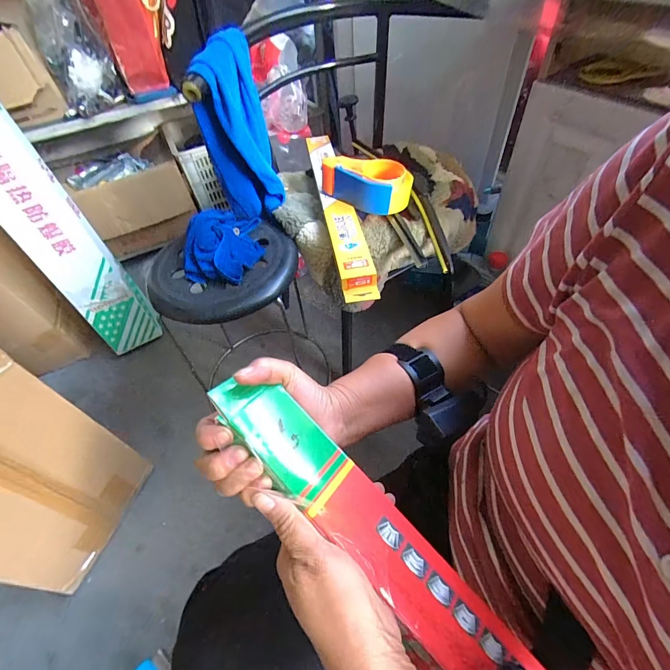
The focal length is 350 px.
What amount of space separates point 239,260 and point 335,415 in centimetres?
39.2

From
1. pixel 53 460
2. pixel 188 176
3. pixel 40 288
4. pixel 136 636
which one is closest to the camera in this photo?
pixel 53 460

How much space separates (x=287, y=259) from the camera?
0.64 metres

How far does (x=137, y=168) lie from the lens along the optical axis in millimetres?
1142

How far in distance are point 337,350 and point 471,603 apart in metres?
0.80

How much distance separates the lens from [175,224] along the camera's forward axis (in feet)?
4.08

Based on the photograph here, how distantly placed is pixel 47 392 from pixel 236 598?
0.45m

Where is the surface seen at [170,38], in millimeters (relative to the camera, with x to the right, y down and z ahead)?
(-465, -839, 985)

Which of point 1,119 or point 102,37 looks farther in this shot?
point 102,37

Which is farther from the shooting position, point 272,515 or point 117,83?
point 117,83

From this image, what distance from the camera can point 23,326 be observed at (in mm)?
916

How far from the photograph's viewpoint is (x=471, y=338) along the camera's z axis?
355 mm

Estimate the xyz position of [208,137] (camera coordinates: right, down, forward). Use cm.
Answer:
(-21.6, -33.7, 59.3)

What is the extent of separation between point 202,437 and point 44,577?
68.2 cm

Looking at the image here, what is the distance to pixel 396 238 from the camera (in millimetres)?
623

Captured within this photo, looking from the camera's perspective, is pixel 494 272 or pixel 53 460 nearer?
pixel 53 460

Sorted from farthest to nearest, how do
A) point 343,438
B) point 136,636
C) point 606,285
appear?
point 136,636 > point 343,438 > point 606,285

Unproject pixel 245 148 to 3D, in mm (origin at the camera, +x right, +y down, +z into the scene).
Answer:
(-158, -330, 614)

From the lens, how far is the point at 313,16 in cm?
68.0

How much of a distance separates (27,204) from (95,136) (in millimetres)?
702

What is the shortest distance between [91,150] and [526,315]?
64.16 inches

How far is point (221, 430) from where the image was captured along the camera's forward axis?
241 mm

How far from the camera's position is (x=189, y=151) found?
1.09 m
